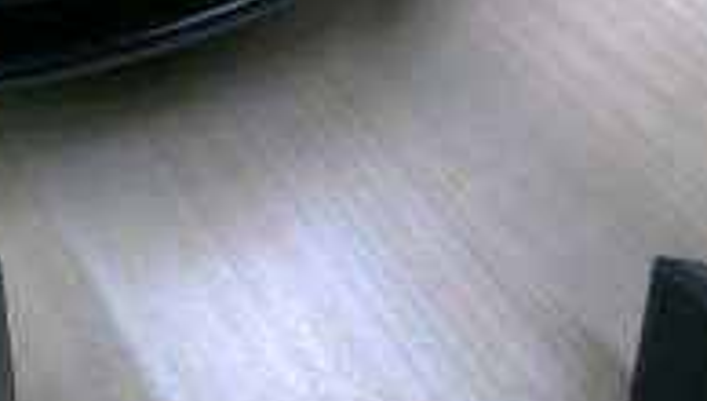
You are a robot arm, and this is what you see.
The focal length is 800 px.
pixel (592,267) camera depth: 4.6 in
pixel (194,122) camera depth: 4.9 in
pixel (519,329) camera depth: 4.3 in
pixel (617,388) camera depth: 4.2 in
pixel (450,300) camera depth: 4.4 in
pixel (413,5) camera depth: 5.6 in
